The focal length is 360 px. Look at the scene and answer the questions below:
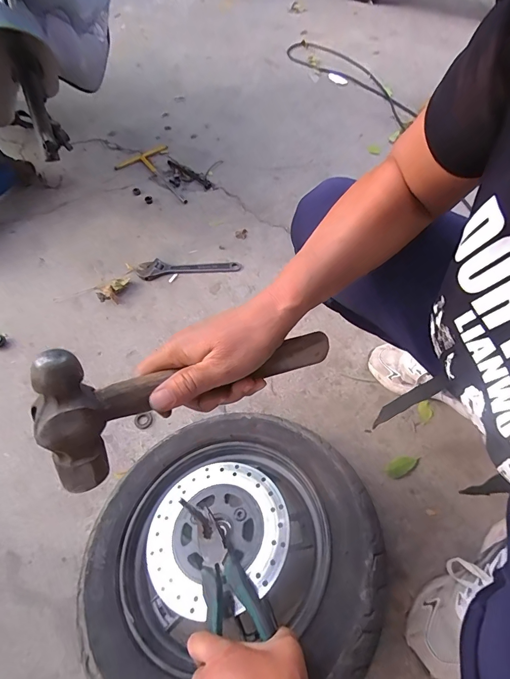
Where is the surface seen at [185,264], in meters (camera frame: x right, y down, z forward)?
(-0.167, -0.180, 0.869)

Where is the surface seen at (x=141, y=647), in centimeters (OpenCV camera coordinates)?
(-12.4, 33.9, 39.9)

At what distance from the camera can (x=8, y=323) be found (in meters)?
0.775

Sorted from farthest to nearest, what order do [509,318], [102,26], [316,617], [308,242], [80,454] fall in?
1. [102,26]
2. [316,617]
3. [308,242]
4. [80,454]
5. [509,318]

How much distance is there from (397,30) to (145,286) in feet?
5.525

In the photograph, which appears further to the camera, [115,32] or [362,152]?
[115,32]

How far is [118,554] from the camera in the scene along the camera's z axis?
469 mm

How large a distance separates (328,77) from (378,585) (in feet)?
5.477

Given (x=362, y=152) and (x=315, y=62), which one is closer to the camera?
(x=362, y=152)

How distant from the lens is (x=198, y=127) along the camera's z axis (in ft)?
4.007

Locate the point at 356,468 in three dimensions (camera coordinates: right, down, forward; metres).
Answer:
(0.177, 0.225, 0.631)

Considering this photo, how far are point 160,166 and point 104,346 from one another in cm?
65.1

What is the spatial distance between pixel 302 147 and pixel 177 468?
105.8cm

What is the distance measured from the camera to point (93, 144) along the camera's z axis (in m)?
1.136

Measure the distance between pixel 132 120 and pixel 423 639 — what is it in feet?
5.325

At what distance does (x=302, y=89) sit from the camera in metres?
1.357

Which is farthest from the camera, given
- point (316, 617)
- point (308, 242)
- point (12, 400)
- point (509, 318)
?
point (12, 400)

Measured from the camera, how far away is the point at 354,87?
4.582 ft

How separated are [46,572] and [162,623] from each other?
0.223 meters

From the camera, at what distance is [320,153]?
44.05 inches

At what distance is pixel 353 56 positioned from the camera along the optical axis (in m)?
1.580

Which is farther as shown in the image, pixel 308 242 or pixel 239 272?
pixel 239 272

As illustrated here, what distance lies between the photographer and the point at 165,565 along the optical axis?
430 mm
